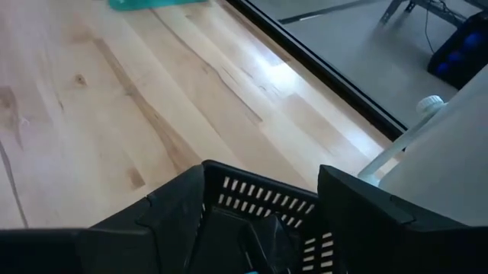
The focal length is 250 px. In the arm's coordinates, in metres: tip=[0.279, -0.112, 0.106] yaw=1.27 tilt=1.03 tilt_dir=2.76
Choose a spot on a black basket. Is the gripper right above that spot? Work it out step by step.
Black basket: at (242, 193)
Spot straight below the gripper: (235, 245)
Error right in the picture ≈ 0.002 m
Error up in the picture ≈ 0.032 m
Picture right, in the arm's axes = (cos(yaw), sin(yaw)) = (cos(1.27), sin(1.27)) = (0.296, 0.955)
Picture up, in the arm's axes = (-sin(yaw), cos(yaw)) = (-0.955, 0.296)
Move = error right × picture right + error up × picture up = 0.002 × (0.296, 0.955) + 0.032 × (-0.955, 0.296) = (-0.030, 0.011) m
New position = tip + move = (0.279, -0.112) + (-0.030, 0.011) = (0.249, -0.101) m
Length of the move = √((-0.030)² + 0.011²) = 0.032 m
Lined up (within 0.02 m)? 0.032 ≥ 0.02, so no
